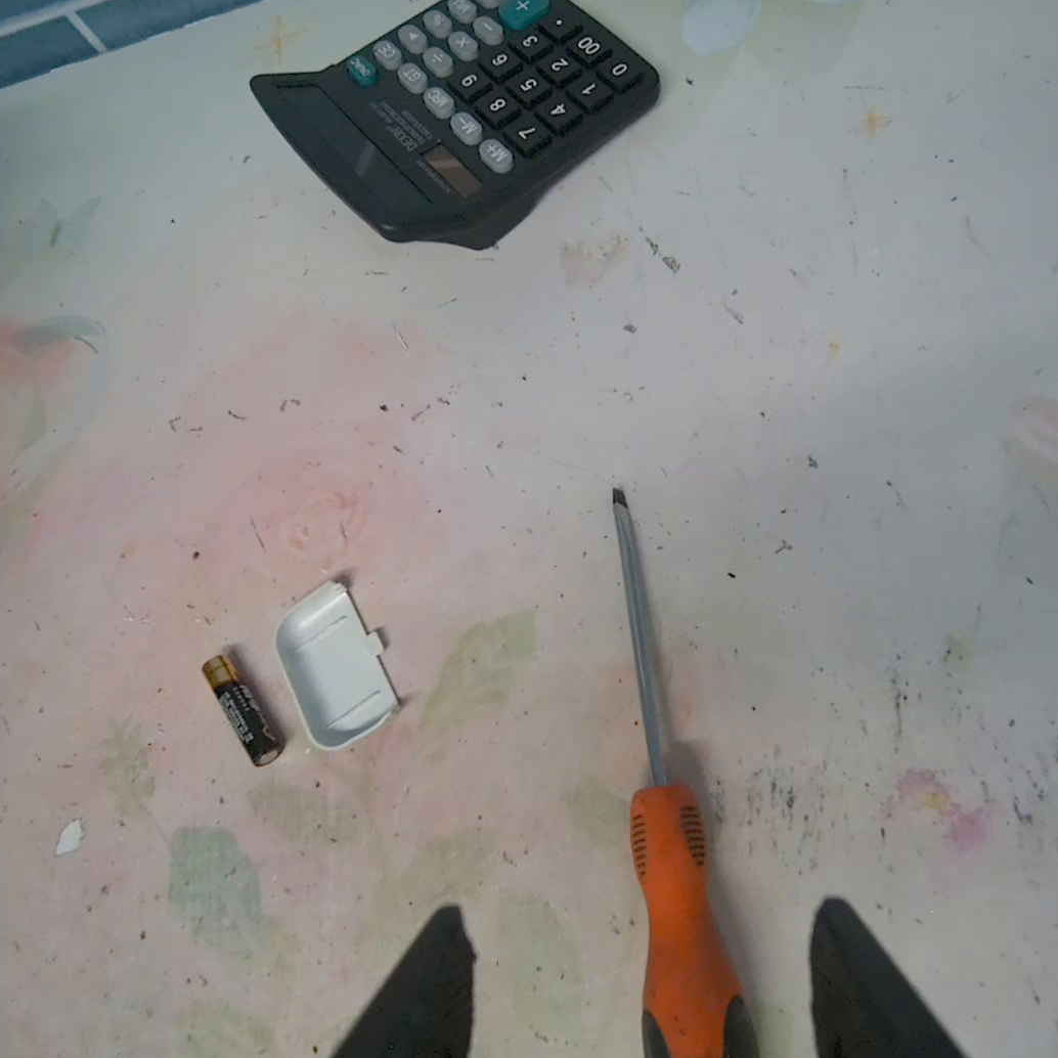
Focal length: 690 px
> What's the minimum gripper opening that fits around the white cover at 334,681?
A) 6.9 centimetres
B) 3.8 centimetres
B
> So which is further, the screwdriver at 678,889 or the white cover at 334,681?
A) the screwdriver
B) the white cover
B
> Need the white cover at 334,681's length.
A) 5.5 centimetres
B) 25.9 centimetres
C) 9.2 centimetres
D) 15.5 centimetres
A
